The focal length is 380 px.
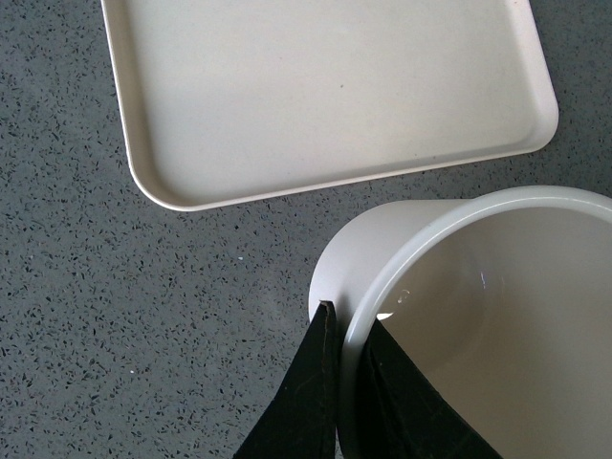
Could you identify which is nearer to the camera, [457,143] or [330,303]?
[330,303]

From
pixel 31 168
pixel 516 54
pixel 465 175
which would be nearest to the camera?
pixel 31 168

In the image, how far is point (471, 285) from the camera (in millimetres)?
170

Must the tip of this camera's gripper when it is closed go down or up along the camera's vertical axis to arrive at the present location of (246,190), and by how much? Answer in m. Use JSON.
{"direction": "up", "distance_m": 0.049}

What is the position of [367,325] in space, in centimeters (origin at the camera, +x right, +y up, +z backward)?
(1.3, -1.9, -7.9)

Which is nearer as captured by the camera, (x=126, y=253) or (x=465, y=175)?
(x=126, y=253)

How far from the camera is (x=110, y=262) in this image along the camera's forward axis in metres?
0.22

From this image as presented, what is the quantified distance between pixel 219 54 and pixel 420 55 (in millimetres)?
144

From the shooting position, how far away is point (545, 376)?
0.438 ft

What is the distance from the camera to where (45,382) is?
0.671 feet

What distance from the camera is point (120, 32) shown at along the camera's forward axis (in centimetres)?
23.4

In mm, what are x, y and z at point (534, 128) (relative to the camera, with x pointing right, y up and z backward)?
(173, 81, -286)

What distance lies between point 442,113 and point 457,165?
0.04 metres

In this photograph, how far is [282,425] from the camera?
0.06m

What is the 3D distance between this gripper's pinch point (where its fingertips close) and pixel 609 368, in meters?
0.09

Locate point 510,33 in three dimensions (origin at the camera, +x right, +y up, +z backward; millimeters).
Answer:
(161, 158, -296)

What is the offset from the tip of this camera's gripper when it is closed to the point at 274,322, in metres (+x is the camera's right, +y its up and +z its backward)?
(-0.027, -0.032, -0.131)

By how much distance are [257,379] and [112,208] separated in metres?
0.13

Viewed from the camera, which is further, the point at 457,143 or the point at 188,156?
the point at 457,143

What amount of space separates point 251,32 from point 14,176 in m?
0.17

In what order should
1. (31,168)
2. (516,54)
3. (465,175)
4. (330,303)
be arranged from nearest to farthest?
(330,303)
(31,168)
(465,175)
(516,54)

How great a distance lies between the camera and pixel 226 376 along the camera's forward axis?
0.734 ft

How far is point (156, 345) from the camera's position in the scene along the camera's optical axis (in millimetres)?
218

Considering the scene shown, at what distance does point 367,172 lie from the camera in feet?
0.84

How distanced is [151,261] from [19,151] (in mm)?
98

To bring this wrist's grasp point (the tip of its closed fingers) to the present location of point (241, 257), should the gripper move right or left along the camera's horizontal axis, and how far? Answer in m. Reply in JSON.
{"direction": "left", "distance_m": 0.048}

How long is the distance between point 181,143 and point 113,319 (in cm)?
11.2
